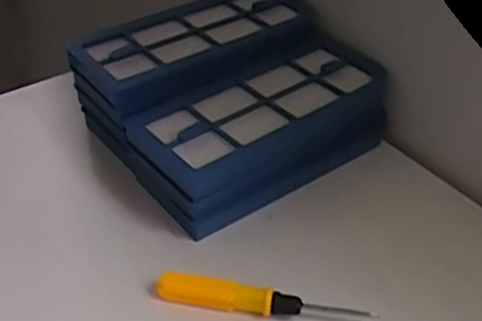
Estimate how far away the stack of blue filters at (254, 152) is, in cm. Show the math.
Opposite edges: (142, 186), (382, 67)
Real span across the line of sight ~ 20.9 cm
Span in the image = sqrt((382 - 142)**2 + (186 - 67)**2) = 268 px
Focal length ~ 630 px
Distance from the camera = focal length * real span / span in the image = 630 * 20.9 / 268 = 49.1 cm
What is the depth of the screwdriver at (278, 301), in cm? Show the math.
Opposite edges: (155, 283), (377, 318)
Real span across the line of sight ~ 14.0 cm
Span in the image = sqrt((377 - 155)**2 + (318 - 283)**2) = 225 px
Distance from the camera = focal length * real span / span in the image = 630 * 14.0 / 225 = 39.2 cm
